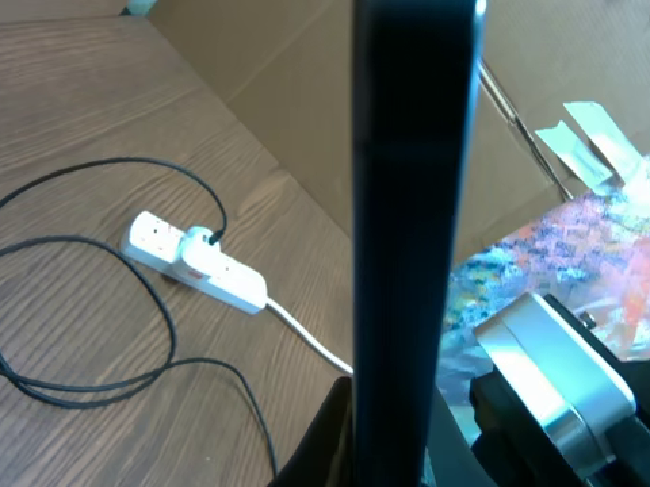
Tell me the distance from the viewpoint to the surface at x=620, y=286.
~989 millimeters

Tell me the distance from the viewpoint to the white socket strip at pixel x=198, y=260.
~552 millimeters

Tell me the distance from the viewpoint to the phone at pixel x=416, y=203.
~45 millimeters

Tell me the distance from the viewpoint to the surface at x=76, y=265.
~491 millimeters

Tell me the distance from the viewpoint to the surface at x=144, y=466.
~430 millimeters

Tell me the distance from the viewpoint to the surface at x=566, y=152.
~849 millimeters

